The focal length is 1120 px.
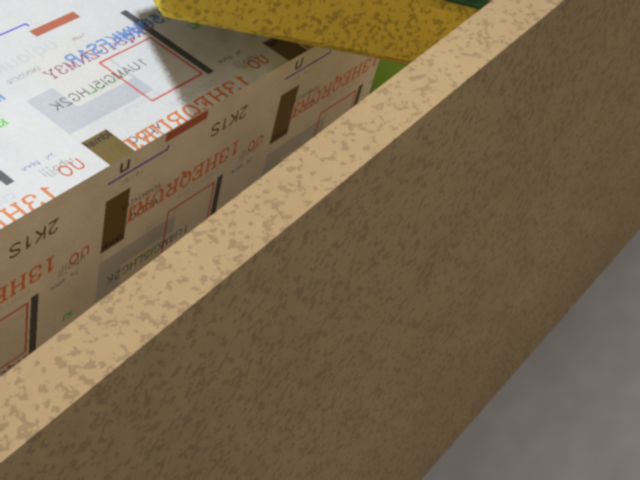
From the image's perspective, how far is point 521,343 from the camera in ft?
1.178

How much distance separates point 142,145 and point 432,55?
0.079 meters

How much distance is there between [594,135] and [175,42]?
11.3 centimetres

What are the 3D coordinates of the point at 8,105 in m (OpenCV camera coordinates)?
(-0.071, -0.031, 0.256)

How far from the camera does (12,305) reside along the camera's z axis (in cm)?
25.1

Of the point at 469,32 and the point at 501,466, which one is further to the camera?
the point at 501,466

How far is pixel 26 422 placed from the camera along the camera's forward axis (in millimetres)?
147

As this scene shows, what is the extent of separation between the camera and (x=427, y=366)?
282 millimetres

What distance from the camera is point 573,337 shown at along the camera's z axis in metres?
0.387

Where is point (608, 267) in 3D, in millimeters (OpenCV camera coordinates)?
(106, 10, 411)

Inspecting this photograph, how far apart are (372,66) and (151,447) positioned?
0.187 metres

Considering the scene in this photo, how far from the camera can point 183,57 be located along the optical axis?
0.282m

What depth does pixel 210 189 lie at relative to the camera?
297 millimetres

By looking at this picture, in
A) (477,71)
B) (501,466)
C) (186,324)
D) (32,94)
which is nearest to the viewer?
(186,324)

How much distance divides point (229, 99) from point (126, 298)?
0.122 m

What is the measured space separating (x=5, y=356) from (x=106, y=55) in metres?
0.077

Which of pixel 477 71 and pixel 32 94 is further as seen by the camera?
pixel 32 94

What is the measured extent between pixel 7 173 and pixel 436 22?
0.114m

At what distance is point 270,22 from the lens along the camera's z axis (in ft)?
0.866

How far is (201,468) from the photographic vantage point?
0.197m

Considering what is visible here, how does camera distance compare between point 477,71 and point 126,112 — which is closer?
point 477,71

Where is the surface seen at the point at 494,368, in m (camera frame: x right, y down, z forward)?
(0.054, 0.040, 0.346)

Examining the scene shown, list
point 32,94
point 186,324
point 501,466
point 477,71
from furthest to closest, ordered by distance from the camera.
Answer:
point 501,466, point 32,94, point 477,71, point 186,324
